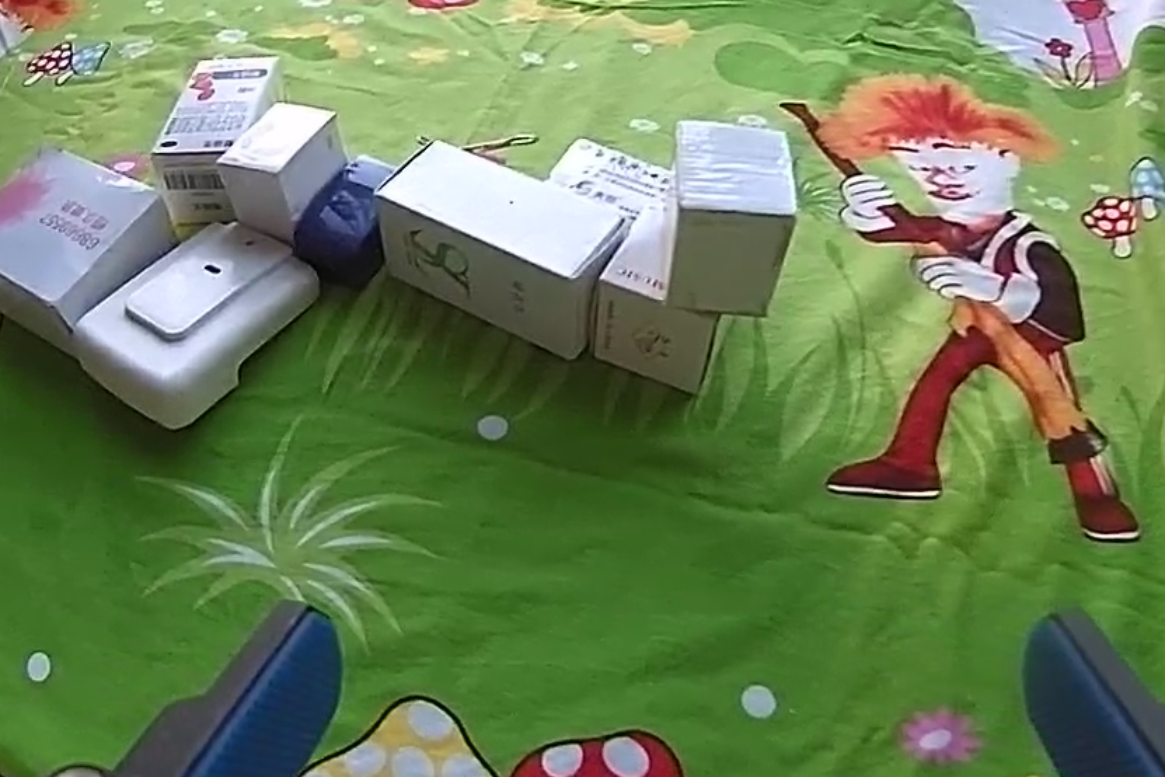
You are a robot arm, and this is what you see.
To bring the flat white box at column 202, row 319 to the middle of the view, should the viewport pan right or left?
left

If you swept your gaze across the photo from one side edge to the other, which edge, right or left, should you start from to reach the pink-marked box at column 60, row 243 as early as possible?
left

